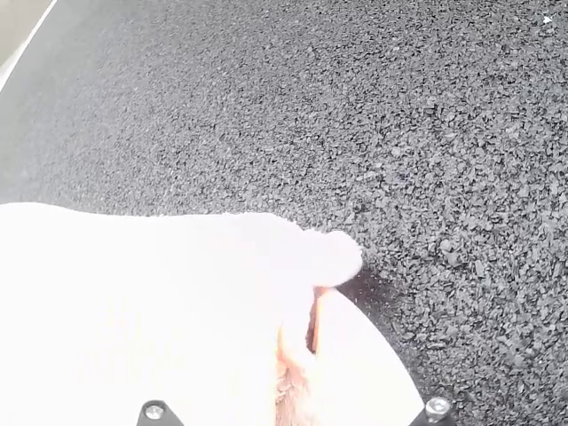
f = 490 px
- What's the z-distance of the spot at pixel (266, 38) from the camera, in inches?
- About 7.2 in
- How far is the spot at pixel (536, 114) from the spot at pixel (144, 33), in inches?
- About 9.7 in
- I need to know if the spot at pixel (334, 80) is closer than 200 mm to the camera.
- Yes
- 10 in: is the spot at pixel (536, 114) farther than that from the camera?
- No
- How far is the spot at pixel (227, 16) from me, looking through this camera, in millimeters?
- About 212 mm
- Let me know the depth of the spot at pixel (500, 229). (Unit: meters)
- About 0.097 m
